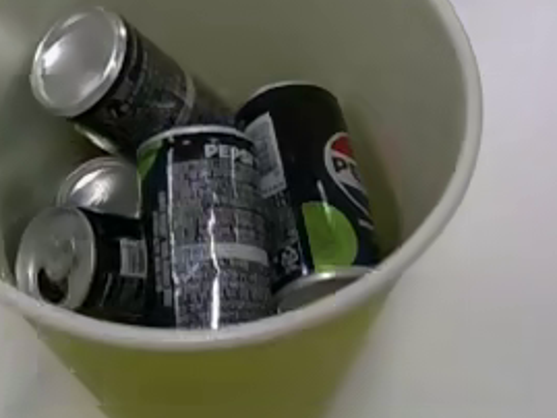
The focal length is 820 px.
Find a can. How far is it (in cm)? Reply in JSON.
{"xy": [203, 212], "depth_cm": 31.8}
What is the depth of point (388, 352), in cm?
48.9
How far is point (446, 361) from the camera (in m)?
0.485
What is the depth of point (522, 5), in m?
0.619
